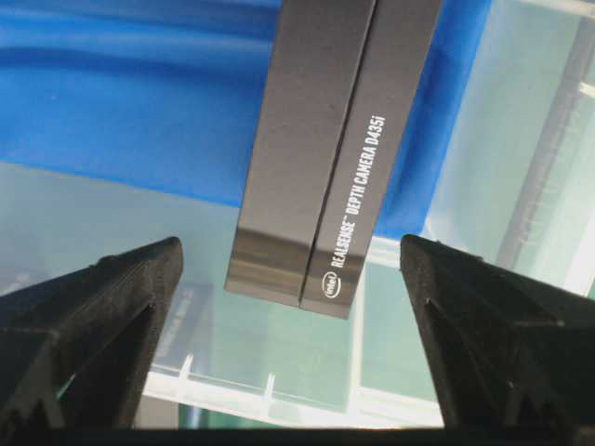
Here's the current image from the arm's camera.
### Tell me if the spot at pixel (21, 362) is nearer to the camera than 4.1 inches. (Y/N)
Y

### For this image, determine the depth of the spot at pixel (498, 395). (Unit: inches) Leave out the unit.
4.6

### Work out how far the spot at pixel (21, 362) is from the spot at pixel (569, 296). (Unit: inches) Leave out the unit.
3.4

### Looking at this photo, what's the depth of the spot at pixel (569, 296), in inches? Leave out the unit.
4.1

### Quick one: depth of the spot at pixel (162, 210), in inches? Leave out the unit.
12.9

